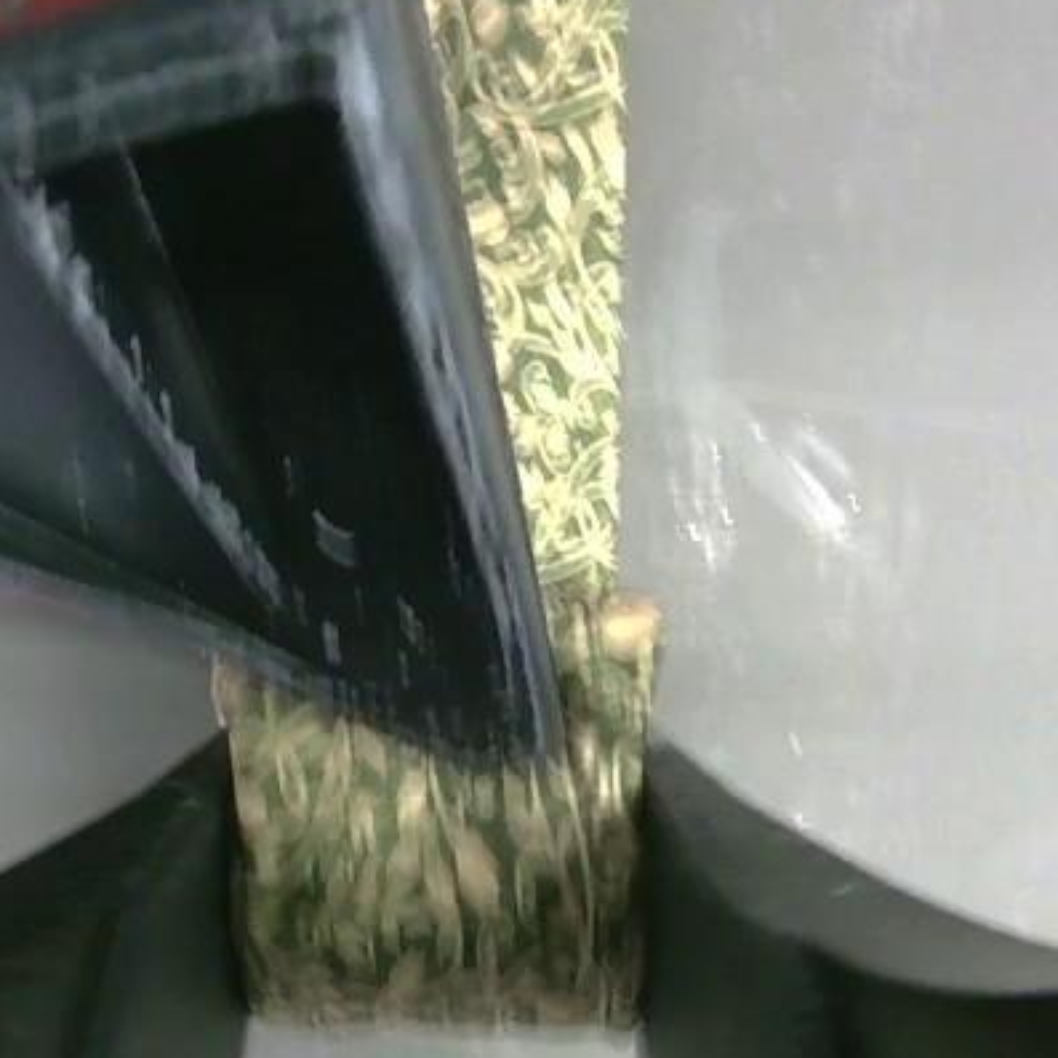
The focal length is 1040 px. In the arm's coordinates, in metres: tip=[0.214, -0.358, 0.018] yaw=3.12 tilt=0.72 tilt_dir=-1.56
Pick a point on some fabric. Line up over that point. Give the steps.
Fabric: at (422, 886)
Spot straight below the gripper: (438, 740)
Error right in the picture ≈ 0.000 m
Error up in the picture ≈ -0.006 m
Picture right, in the arm's axes = (cos(yaw), sin(yaw)) = (cos(3.12), sin(3.12)) = (-1.000, 0.022)
Picture up, in the arm's axes = (-sin(yaw), cos(yaw)) = (-0.022, -1.000)
Move = error right × picture right + error up × picture up = 0.000 × (-1.000, 0.022) + (-0.006) × (-0.022, -1.000) = (0.000, 0.006) m
New position = tip + move = (0.214, -0.358) + (0.000, 0.006) = (0.214, -0.352) m
Distance to move = √(0.000² + 0.006²) = 0.006 m
Already lined up (within 0.02 m)? 0.006 < 0.02, so yes
